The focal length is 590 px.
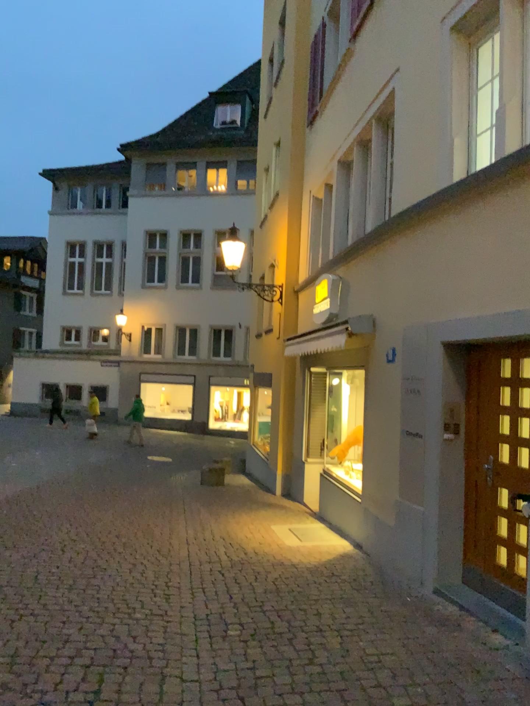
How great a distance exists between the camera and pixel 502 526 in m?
4.43

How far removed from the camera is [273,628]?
3.82m

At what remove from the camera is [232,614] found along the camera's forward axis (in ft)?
13.3

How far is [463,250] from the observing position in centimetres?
457

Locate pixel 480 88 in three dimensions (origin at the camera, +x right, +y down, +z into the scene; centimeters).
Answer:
(173, -205, 468)

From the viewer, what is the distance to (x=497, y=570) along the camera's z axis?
14.6ft

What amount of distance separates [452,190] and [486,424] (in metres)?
1.88

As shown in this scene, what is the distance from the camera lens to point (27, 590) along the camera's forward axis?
4.15 metres

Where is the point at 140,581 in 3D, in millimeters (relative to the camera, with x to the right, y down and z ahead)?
(-966, 1858, 4602)

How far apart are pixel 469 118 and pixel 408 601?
12.6 feet

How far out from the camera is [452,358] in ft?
16.3

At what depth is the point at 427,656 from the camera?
3443 millimetres

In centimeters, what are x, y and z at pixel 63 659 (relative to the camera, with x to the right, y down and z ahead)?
(-109, 171, 319)

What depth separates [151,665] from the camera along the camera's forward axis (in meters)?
3.24
